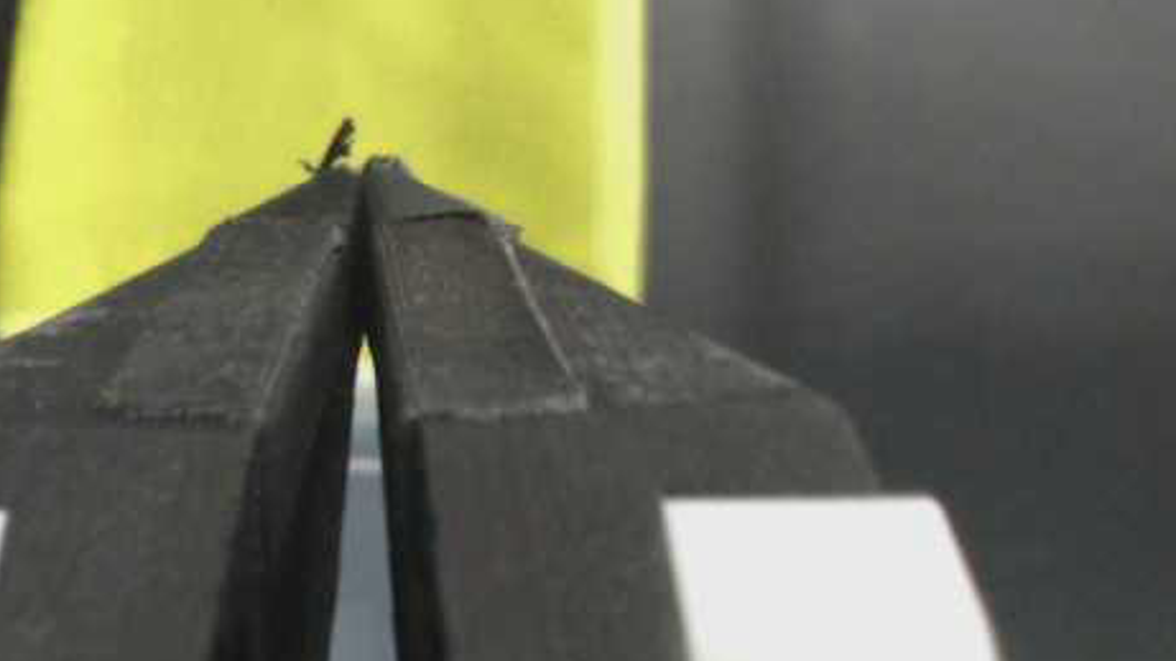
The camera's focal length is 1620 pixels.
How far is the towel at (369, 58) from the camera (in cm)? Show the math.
Real size ≈ 15.5 cm
Edge pixels: (10, 55), (643, 61)
Apparent size = √((643 − 10)² + (61 − 55)²) = 633 px
Distance = focal length × real size / apparent size = 1620 × 15.5 / 633 = 39.7 cm
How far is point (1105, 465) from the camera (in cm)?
9.1
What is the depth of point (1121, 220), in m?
0.400
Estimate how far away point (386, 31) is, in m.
0.396
